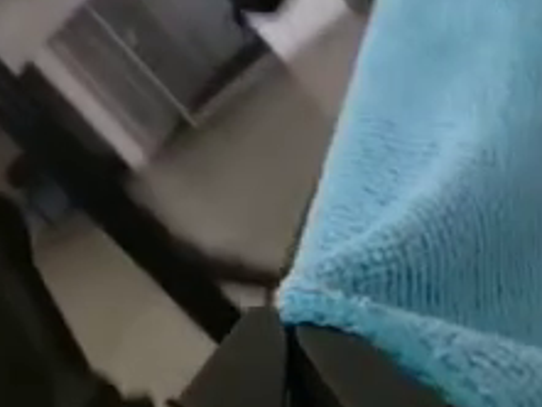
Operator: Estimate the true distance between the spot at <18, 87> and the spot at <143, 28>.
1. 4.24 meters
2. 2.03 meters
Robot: 1
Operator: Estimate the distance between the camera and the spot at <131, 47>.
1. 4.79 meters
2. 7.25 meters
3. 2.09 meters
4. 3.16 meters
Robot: 1
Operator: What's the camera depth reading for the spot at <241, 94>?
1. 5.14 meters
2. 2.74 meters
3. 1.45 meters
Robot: 1
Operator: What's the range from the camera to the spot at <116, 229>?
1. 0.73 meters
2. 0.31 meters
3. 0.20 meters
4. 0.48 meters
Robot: 1
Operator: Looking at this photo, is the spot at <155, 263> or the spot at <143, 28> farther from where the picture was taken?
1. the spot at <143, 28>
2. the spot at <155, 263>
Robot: 1
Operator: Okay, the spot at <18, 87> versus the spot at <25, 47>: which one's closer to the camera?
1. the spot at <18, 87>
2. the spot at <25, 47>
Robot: 1
